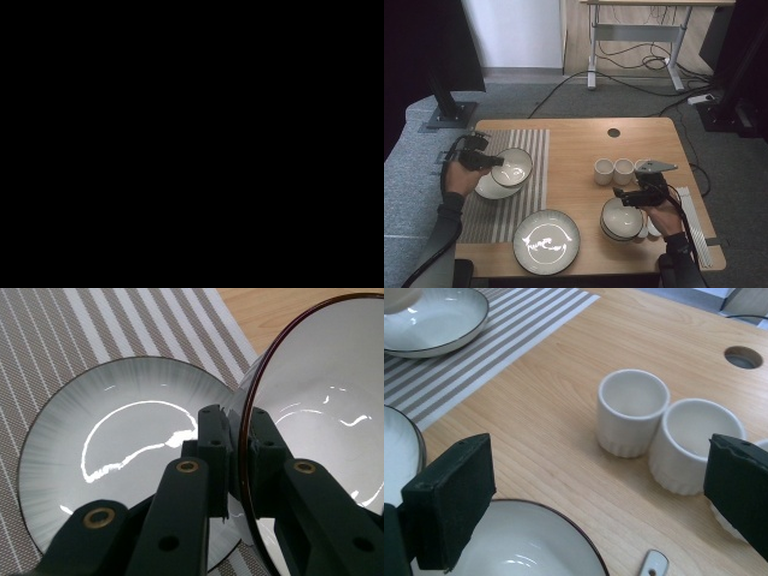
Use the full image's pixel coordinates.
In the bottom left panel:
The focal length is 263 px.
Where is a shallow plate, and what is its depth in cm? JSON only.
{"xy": [113, 449], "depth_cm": 21.8}
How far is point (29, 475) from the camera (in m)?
0.182
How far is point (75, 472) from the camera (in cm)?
20.5
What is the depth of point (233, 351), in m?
0.275
